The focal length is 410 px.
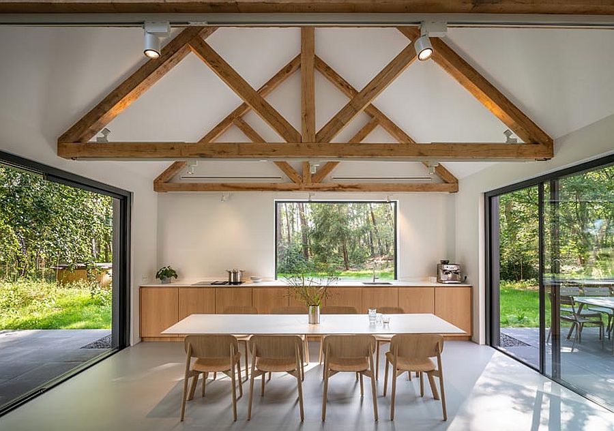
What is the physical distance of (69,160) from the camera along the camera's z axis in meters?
4.60

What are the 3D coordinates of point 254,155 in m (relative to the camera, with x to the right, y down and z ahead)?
(-0.57, -0.65, 4.41)

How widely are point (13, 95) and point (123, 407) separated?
299 centimetres

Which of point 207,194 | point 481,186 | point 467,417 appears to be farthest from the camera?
point 207,194

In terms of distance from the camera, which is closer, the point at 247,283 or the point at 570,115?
the point at 570,115

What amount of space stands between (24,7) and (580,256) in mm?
4974

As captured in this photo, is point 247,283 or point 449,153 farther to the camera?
point 247,283

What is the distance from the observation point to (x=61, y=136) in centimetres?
438

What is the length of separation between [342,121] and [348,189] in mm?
2525

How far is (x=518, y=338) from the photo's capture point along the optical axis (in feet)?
18.5

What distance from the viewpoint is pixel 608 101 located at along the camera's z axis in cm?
360

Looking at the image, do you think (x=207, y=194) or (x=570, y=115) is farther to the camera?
(x=207, y=194)

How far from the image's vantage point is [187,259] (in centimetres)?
717

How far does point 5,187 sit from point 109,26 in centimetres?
247

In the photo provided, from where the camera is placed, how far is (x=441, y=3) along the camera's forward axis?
2193 millimetres

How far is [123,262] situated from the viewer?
6.03m

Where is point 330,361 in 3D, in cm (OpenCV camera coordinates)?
(23, 140, 394)

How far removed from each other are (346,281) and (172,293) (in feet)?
9.62

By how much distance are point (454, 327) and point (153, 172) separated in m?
5.04

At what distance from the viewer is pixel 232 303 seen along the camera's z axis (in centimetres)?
646

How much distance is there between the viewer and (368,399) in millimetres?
4004

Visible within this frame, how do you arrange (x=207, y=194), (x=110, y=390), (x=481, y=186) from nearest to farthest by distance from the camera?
(x=110, y=390), (x=481, y=186), (x=207, y=194)

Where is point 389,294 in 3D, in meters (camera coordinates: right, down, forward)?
(1.30, 1.25, 6.48)
